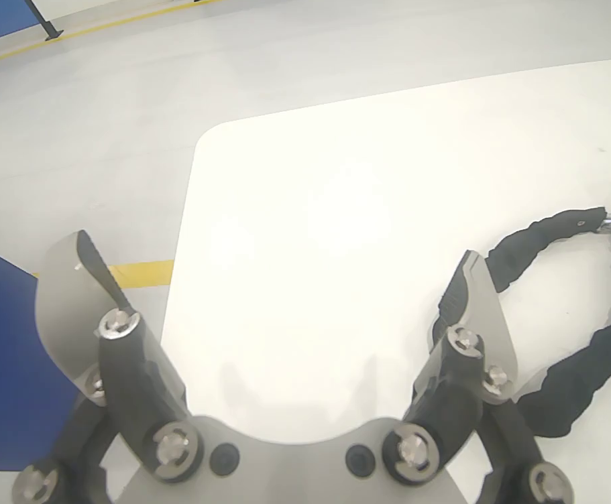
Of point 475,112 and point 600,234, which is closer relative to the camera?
point 600,234

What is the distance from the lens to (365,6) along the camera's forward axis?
191.8 cm

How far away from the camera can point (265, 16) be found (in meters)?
2.06

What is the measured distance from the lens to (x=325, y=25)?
6.129 ft

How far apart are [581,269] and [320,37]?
1.97 meters

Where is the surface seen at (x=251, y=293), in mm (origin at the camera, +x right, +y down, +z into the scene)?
(-58, 44, 345)

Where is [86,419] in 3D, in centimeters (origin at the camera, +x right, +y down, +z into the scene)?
(-5.7, 4.4, 8.1)

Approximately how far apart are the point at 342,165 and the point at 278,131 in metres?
0.12

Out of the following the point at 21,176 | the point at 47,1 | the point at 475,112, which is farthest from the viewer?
the point at 47,1

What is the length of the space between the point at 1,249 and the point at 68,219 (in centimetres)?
33.4

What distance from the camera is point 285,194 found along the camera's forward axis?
1.343 ft

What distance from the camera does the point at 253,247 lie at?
1.231 feet

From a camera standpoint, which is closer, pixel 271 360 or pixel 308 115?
pixel 271 360

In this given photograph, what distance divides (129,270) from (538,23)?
231.3 centimetres

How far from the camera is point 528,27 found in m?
1.57

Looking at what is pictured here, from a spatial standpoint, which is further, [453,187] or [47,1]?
[47,1]

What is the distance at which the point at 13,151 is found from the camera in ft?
5.58

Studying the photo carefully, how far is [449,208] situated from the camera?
0.36 m

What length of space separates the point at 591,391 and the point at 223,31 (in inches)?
99.01

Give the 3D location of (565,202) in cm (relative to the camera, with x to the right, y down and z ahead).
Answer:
(28.3, -5.4, 34.4)

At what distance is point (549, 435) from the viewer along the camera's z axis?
0.22 m

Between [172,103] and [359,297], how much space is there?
1.78 meters

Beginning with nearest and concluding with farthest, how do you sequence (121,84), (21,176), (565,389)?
(565,389), (21,176), (121,84)
